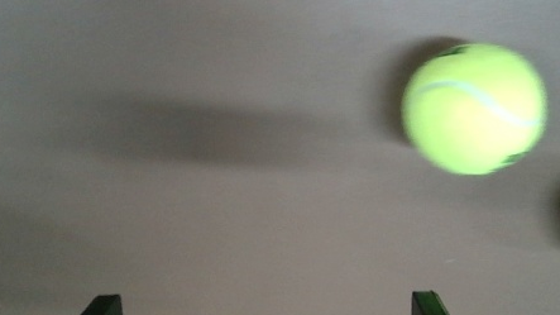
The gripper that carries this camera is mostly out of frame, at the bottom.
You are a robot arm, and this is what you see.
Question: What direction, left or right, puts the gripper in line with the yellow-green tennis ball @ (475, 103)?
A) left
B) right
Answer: B)

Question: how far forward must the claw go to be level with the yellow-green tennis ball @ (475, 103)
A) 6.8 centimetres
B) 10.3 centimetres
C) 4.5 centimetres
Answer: A)

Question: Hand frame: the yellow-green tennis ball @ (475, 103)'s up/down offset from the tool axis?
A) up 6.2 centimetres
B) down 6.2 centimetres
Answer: A)

